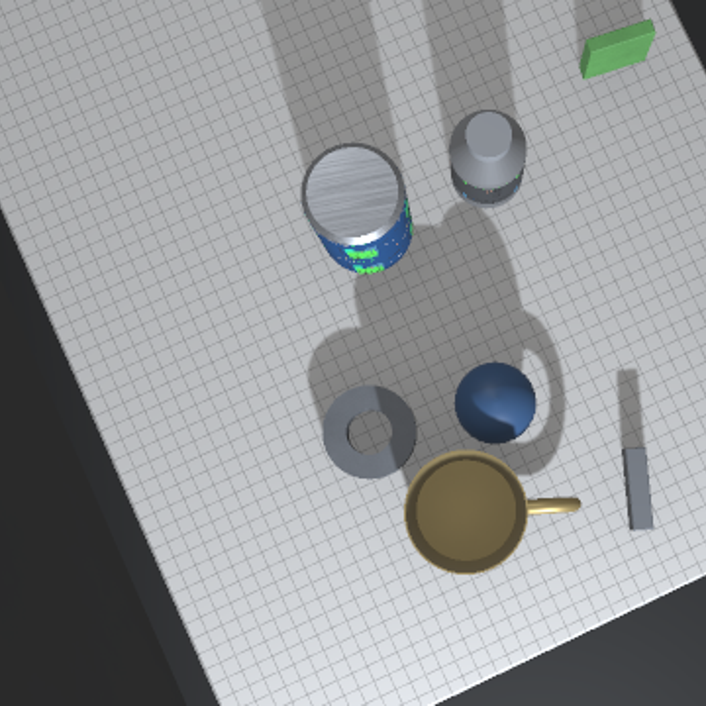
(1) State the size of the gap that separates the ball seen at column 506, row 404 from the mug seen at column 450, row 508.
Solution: 9 millimeters
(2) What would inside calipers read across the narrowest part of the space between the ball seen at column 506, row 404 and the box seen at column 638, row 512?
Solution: 67 millimeters
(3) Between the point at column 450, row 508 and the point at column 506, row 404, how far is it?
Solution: 93 millimeters
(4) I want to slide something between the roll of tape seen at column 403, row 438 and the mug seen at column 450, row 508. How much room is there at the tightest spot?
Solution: 16 millimeters
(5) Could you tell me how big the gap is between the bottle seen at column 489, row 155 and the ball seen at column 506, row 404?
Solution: 115 millimeters
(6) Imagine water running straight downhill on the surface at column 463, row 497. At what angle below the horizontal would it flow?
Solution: 0°
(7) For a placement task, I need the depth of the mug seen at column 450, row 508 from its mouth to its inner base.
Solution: 58 millimeters
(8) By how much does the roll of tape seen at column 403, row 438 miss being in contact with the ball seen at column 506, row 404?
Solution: 30 millimeters
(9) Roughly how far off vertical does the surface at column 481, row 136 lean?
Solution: 90°
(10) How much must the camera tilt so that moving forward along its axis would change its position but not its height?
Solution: 82°
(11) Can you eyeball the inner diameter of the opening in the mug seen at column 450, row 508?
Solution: 79 millimeters
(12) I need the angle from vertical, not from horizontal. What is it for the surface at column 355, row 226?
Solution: 89°
